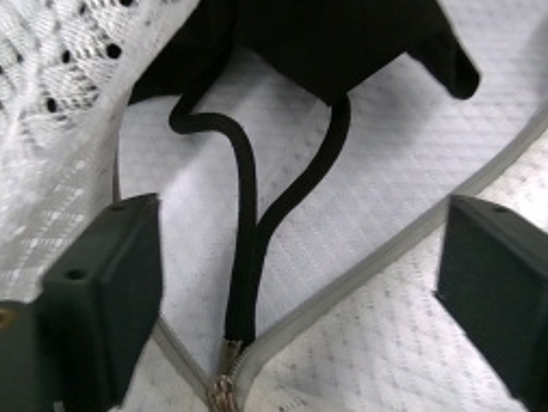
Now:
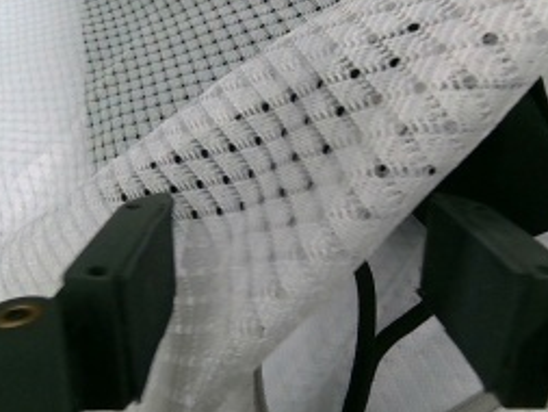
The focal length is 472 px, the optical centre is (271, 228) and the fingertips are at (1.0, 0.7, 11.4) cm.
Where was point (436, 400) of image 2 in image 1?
[331, 267]
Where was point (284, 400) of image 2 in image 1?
[176, 287]
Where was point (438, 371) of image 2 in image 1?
[332, 242]
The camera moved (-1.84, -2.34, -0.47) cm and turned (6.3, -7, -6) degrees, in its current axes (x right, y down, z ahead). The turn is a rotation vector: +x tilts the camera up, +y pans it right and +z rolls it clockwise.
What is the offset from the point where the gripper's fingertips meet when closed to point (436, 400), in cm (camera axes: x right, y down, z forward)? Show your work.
Same point in image 1: (331, 267)
Lens distortion: small
With the camera's turn undone = (331, 267) rotated by (-6.3, 7, 6) degrees = (385, 331)
Shift in y = 331 - 400 = -69 px
Pixels from centre = 331 - 228 = 103 px
Depth = (focal length * move down - pixels from centre * move ahead) / shift = (472 * (-2.34) - 103 * (-0.47)) / (-69) = (-1104.48 - (-48.41)) / (-69) = -1056.07 / (-69) = 15.3 cm
Right of the camera = (x - centre x) * depth / focal length = (436 - 271) * 15.3 / 472 = 5.3 cm
Down from the camera = (y - centre y) * depth / focal length = (400 - 228) * 15.3 / 472 = 5.6 cm
From the fingertips = (right, down, depth) - fingertips = (5.3, 5.6, 15.3) - (1.0, 0.7, 11.4) = (4.3, 4.9, 3.9) cm
Would the fingertips close on that exact spot? no
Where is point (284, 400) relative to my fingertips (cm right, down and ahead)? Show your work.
Same point in image 1: (176, 287)
Lens distortion: small
With the camera's turn undone = (176, 287) rotated by (-6.3, 7, 6) degrees = (225, 332)
Shift in y = 332 - 400 = -68 px
Pixels from centre = 332 - 228 = 104 px
Depth = (focal length * move down - pixels from centre * move ahead) / shift = (472 * (-2.34) - 104 * (-0.47)) / (-68) = (-1104.48 - (-48.88)) / (-68) = -1055.6 / (-68) = 15.5 cm
Right of the camera = (x - centre x) * depth / focal length = (284 - 271) * 15.5 / 472 = 0.4 cm
Down from the camera = (y - centre y) * depth / focal length = (400 - 228) * 15.5 / 472 = 5.6 cm
From the fingertips = (right, down, depth) - fingertips = (0.4, 5.6, 15.5) - (1.0, 0.7, 11.4) = (-0.6, 4.9, 4.1) cm
Would the fingertips close on that exact spot? no
